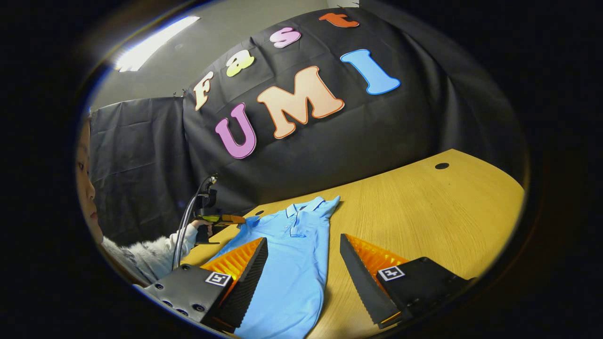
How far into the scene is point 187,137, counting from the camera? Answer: Maybe 36.0 in.
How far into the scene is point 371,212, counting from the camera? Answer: Maybe 13.8 in.
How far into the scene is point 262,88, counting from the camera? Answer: Maybe 26.4 in.
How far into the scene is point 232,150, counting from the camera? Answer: Maybe 32.2 in.
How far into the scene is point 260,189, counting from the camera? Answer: Maybe 33.3 in.
